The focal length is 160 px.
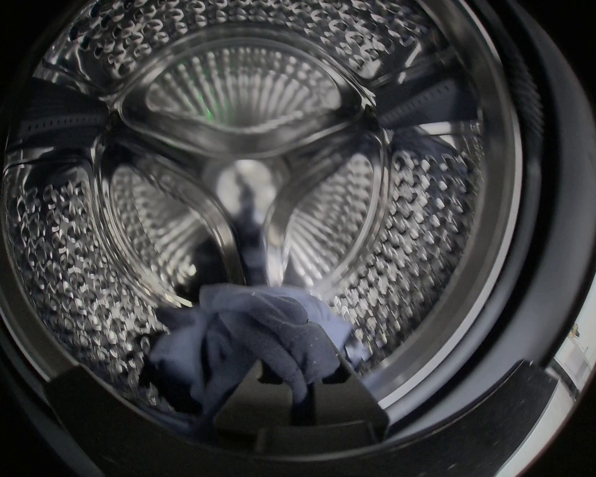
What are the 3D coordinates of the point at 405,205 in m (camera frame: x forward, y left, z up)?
(0.237, -0.181, 0.056)

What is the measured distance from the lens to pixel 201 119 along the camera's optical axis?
161 mm

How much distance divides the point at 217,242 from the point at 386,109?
0.999ft

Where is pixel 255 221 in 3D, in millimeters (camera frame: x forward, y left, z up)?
(224, 60, 25)

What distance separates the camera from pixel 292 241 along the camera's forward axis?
10.48 inches

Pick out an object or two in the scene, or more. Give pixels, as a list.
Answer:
- dark blue cloth garment (264, 332)

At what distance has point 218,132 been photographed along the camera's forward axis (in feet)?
0.566

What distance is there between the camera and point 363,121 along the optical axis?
21.3 centimetres

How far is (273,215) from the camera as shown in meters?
0.226

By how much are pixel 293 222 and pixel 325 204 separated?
0.229ft

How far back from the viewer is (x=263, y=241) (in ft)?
0.773

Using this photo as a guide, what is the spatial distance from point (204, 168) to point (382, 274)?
32.3 cm

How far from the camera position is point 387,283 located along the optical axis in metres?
0.243

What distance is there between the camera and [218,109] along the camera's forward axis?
0.163 metres

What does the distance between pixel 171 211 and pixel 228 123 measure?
0.151 m

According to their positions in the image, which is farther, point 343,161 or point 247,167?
point 343,161
